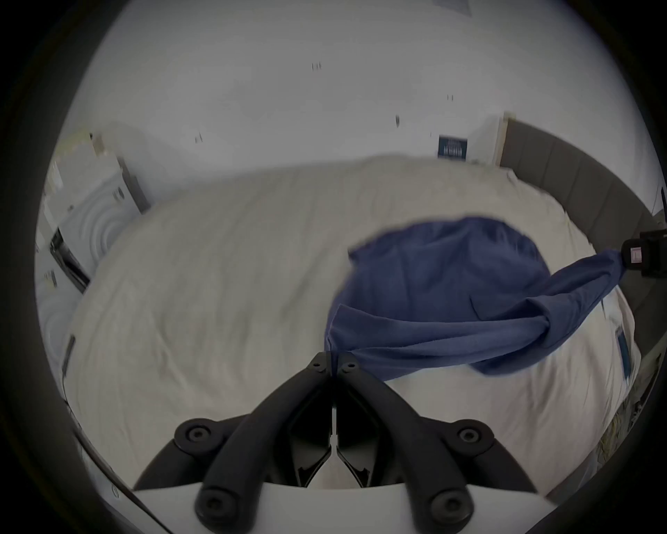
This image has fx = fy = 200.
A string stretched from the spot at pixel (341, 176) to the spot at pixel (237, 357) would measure 0.60 metres.
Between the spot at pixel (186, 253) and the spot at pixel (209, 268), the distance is 0.13 metres.
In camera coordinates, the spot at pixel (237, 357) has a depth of 0.23 metres.
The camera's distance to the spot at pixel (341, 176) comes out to 0.62 metres.
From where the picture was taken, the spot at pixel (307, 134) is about 0.76 metres away.
